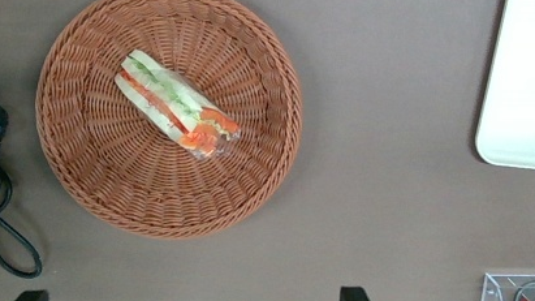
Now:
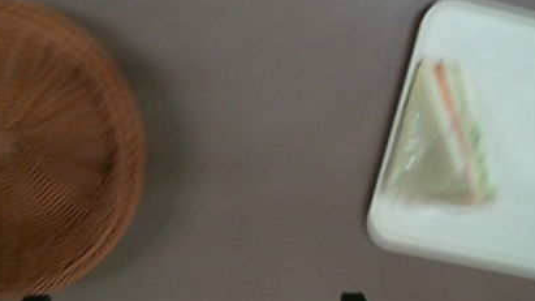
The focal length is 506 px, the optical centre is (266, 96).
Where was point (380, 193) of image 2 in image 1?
[485, 118]
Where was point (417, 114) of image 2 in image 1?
[511, 51]
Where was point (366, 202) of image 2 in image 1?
[473, 130]
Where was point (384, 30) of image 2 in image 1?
out of view
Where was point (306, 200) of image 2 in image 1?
[424, 132]
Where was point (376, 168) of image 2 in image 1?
[480, 101]
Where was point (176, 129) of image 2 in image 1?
[315, 83]
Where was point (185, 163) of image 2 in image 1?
[324, 111]
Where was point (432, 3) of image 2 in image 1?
out of view
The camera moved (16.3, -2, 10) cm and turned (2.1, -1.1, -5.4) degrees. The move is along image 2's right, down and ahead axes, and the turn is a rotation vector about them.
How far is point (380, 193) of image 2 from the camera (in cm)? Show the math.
Match in image 1: (485, 118)
Lens distortion: small
Corrected for the turn = (485, 118) rotated by (-2.1, 1.1, 5.4) degrees = (493, 158)
Disparity in x = 493 − 380 = 113 px
Pixels from centre = 493 − 266 = 227 px
Depth = (focal length × move right − pixels from centre × move ahead) ÷ disparity = (506 × 16.3 − 227 × 10) ÷ 113 = (8247.8 − 2270) ÷ 113 = 5977.8 ÷ 113 = 52.9 cm
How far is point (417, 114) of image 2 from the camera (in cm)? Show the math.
Match in image 1: (511, 51)
Lens distortion: small
Corrected for the turn = (511, 51) rotated by (-2.1, 1.1, 5.4) degrees = (525, 93)
Disparity in x = 525 − 417 = 108 px
Pixels from centre = 525 − 266 = 259 px
Depth = (focal length × move right − pixels from centre × move ahead) ÷ disparity = (506 × 16.3 − 259 × 10) ÷ 108 = (8247.8 − 2590) ÷ 108 = 5657.8 ÷ 108 = 52.4 cm
